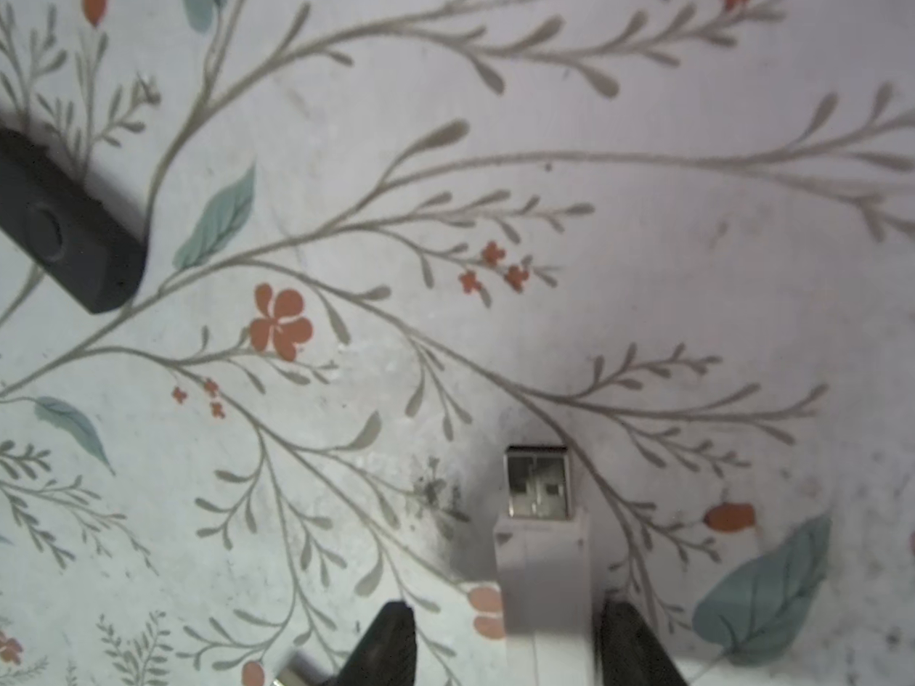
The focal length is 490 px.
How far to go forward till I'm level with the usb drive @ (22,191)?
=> I'd say 41 millimeters.
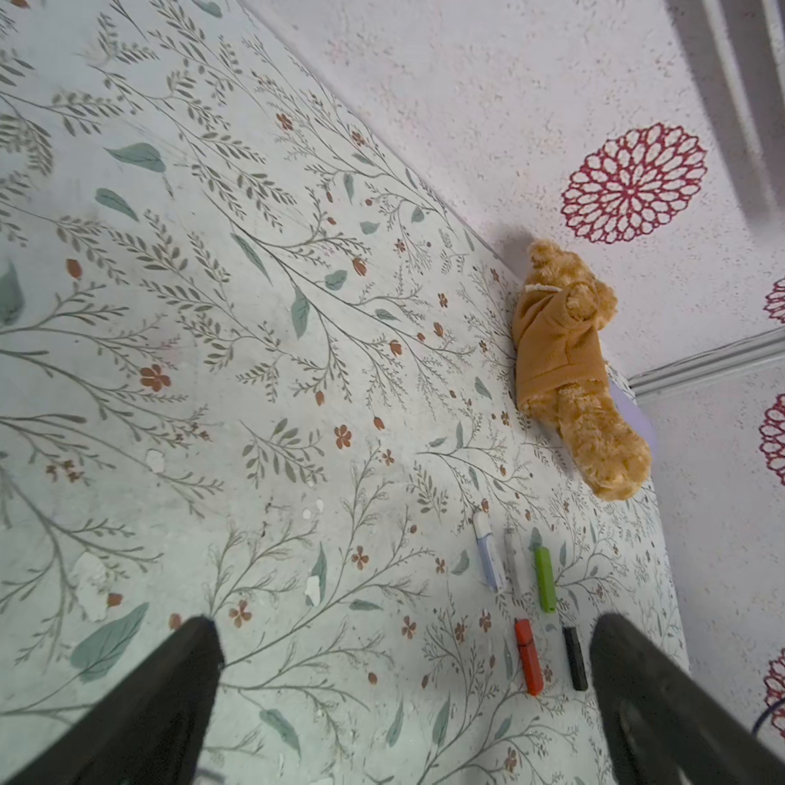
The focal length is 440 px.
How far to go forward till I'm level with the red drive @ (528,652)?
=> I'd say 195 millimeters.
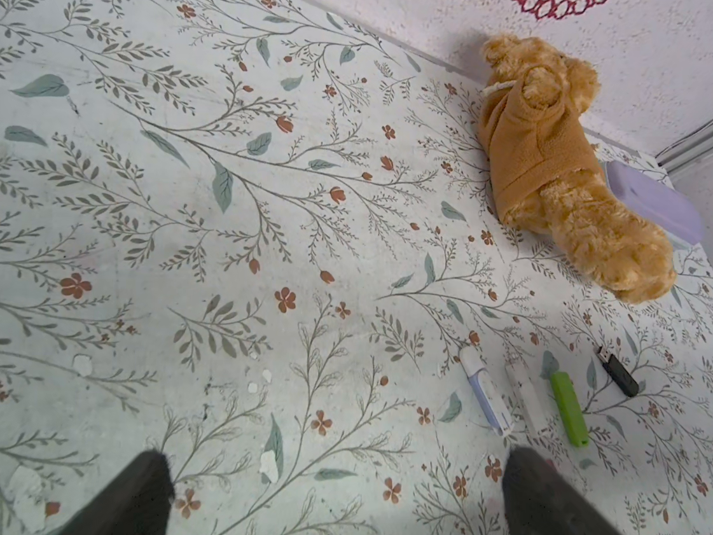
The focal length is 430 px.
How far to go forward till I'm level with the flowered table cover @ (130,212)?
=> I'd say 195 millimeters.
